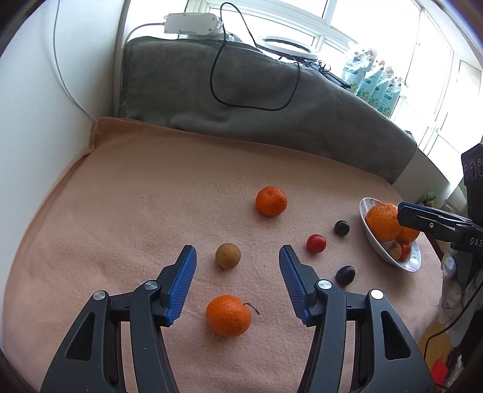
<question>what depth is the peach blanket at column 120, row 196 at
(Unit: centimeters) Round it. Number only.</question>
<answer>20</answer>
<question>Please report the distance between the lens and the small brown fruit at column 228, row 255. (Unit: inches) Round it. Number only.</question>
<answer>7</answer>
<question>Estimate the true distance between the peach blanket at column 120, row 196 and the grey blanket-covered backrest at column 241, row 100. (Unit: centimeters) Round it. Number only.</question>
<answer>26</answer>
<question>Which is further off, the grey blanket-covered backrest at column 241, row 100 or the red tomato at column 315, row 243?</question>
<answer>grey blanket-covered backrest</answer>
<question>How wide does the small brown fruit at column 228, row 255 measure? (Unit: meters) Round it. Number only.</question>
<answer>0.03</answer>
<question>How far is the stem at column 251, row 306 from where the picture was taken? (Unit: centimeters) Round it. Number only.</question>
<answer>14</answer>
